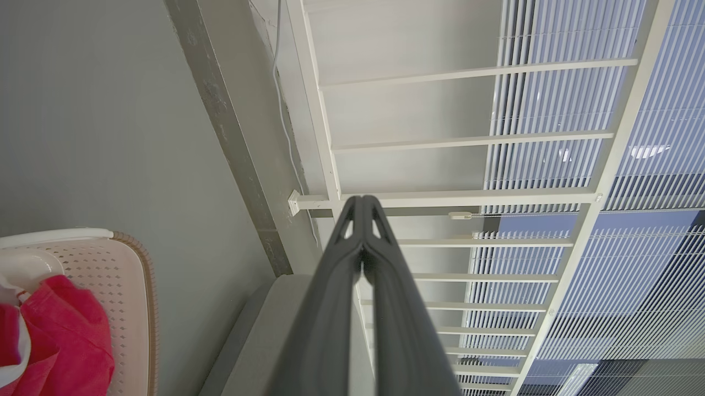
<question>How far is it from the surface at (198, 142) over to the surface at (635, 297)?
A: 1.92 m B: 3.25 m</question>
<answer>A</answer>
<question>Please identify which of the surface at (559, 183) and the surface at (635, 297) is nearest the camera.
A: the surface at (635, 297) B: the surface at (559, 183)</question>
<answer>B</answer>
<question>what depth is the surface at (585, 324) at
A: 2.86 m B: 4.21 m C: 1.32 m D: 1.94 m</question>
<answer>C</answer>
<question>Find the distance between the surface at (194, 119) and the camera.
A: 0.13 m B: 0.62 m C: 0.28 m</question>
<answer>B</answer>
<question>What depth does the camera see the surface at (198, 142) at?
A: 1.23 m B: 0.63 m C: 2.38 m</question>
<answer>B</answer>
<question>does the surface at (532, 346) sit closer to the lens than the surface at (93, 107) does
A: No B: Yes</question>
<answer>A</answer>
